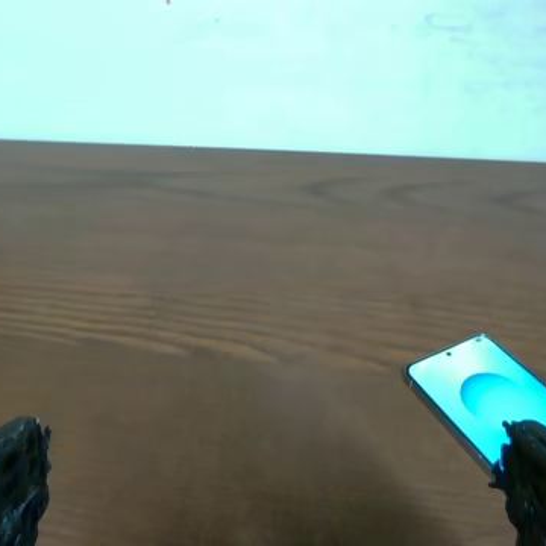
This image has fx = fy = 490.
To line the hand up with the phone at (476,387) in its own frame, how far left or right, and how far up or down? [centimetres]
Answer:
Right by 12.3 cm, down by 11.9 cm.
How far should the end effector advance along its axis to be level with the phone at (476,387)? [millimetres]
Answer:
165 mm.
